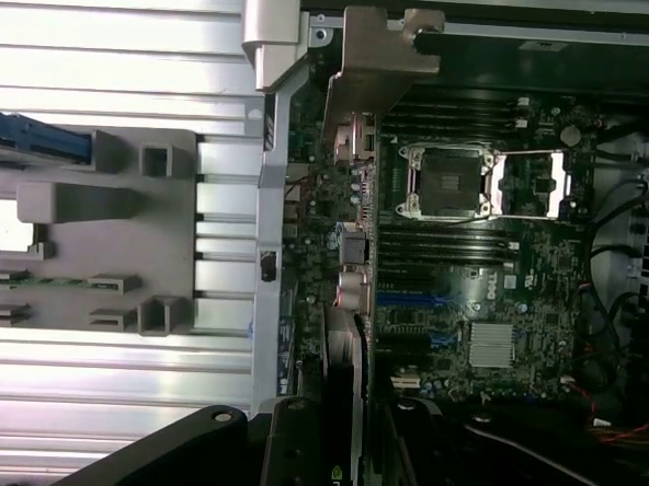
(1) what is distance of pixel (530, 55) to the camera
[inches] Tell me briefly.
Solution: Pixel (530, 55) sits about 12.4 inches away.
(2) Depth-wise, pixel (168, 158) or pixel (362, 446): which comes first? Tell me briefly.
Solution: Pixel (362, 446) is nearer.
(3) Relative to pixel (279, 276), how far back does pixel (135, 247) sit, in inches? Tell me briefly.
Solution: Approximately 6.3 inches.
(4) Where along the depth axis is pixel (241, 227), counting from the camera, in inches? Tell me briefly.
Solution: I'd estimate 17.4 inches.
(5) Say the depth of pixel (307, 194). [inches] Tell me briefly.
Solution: Roughly 16.4 inches from the viewpoint.
